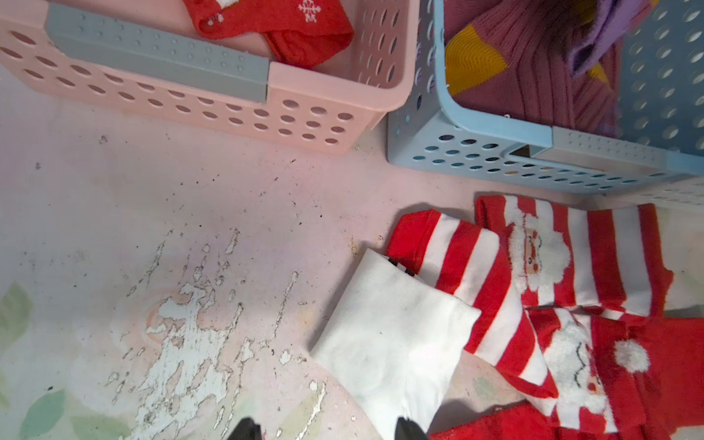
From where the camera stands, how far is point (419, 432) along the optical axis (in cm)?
8.3

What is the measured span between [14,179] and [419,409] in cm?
26.8

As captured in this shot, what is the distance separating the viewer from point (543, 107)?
0.726ft

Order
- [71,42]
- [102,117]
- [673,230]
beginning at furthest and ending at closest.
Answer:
1. [673,230]
2. [102,117]
3. [71,42]

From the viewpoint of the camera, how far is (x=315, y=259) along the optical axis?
20.5 centimetres

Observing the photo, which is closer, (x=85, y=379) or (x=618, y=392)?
(x=85, y=379)

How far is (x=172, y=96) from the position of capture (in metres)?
0.162

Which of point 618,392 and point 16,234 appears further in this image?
point 618,392

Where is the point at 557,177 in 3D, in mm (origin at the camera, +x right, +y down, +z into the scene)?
(148, -27, 239)

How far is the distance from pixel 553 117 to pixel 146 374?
29.7 cm

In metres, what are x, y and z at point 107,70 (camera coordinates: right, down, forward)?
(-0.113, -0.064, 0.139)

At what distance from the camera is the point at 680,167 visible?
0.194 metres

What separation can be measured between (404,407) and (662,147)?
0.254m

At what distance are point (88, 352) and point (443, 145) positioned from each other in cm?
23.4

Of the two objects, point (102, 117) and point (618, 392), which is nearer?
point (102, 117)

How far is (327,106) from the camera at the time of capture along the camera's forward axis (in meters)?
0.145

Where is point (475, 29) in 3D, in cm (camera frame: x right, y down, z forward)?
(8.7, -12.7, 24.0)

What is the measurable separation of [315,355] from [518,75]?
22.5 cm

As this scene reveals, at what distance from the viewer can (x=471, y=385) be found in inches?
8.78

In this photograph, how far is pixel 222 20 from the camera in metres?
0.193

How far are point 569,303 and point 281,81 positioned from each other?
26.3 cm

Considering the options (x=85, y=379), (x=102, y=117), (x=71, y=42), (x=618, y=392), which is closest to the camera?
(x=71, y=42)

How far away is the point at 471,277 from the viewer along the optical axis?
21.8 cm
